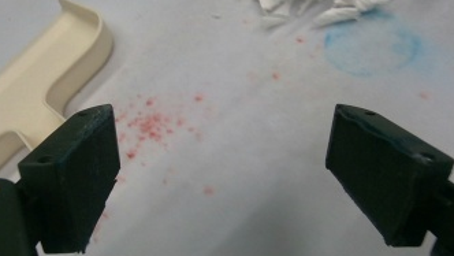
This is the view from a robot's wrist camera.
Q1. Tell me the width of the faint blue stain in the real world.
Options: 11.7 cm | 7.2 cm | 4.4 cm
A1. 4.4 cm

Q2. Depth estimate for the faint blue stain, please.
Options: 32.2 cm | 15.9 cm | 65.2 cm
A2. 15.9 cm

